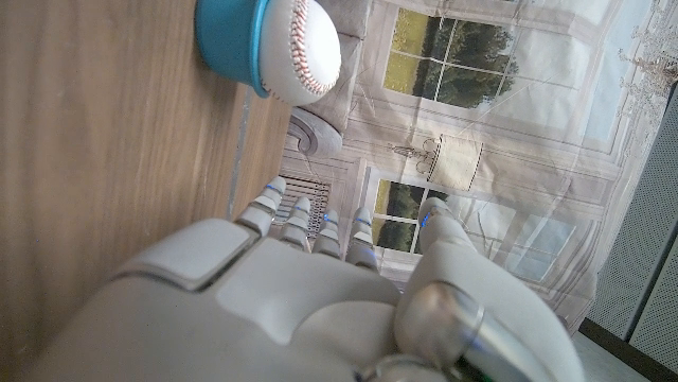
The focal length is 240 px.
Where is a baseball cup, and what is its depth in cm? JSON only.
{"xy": [278, 48], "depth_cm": 15.7}
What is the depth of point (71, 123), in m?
0.10
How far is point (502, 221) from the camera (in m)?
0.62
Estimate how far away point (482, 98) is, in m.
0.54
